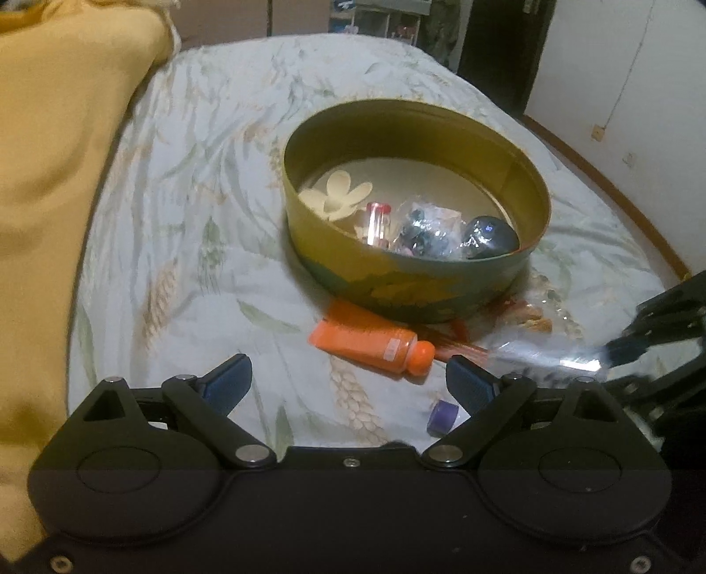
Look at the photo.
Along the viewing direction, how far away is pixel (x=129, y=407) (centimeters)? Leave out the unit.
6.8

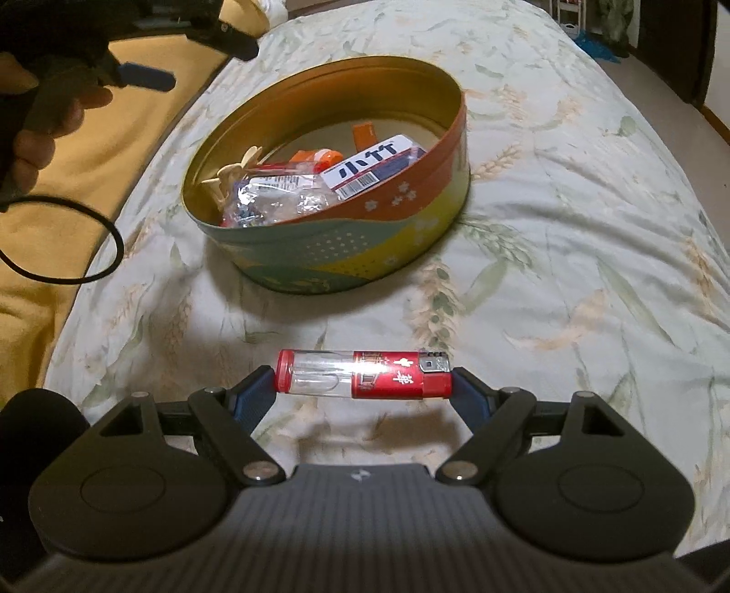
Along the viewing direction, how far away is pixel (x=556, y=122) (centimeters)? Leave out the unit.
28.7

